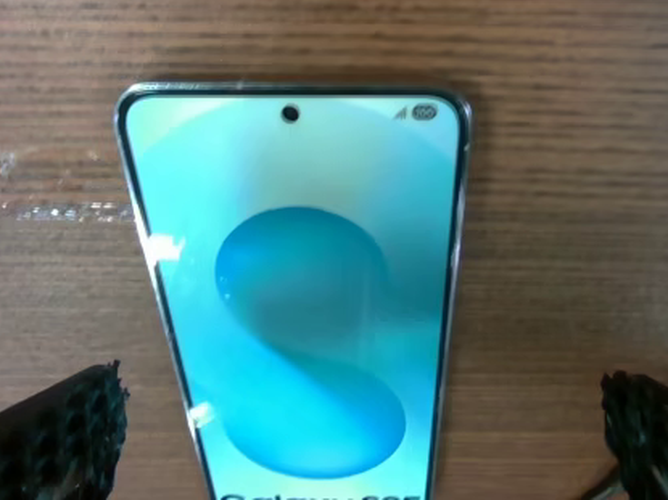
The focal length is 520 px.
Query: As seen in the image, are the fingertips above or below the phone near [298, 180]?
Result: below
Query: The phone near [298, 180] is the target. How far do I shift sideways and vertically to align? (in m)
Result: left: 0.015, then up: 0.030
